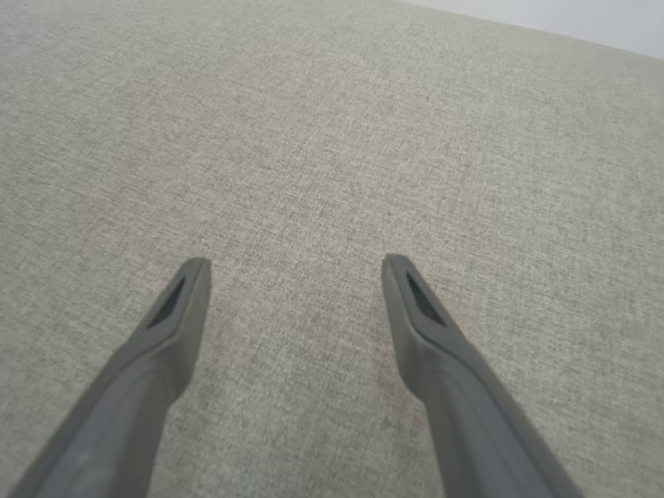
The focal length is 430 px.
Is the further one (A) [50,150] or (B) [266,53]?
(B) [266,53]

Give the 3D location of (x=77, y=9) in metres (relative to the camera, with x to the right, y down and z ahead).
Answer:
(-0.150, -0.142, 0.242)

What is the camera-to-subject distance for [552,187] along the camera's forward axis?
16.6 centimetres

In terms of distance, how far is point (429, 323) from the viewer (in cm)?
8.8

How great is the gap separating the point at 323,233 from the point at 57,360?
0.087m

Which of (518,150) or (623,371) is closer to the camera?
(623,371)

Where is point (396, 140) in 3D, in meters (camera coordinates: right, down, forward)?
(0.026, -0.045, 0.178)

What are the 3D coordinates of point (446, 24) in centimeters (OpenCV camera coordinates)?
(7.2, -14.3, 27.5)

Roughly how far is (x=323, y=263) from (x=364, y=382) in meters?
0.040

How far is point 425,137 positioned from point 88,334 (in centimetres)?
14.5

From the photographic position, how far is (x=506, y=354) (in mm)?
121

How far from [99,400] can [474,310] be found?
0.101 meters

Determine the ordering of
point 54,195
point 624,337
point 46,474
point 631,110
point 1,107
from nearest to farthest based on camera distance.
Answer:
1. point 46,474
2. point 624,337
3. point 54,195
4. point 1,107
5. point 631,110

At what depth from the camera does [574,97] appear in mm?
216

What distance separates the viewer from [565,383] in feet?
0.385

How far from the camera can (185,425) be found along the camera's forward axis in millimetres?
105

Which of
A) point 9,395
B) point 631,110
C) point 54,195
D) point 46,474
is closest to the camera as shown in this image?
point 46,474

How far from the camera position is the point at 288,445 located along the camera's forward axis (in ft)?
0.341

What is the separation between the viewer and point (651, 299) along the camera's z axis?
136 mm

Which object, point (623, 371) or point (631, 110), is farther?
point (631, 110)

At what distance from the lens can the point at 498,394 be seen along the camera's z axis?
2.82 inches

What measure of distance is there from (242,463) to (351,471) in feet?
0.087

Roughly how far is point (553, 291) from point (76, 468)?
5.19 inches
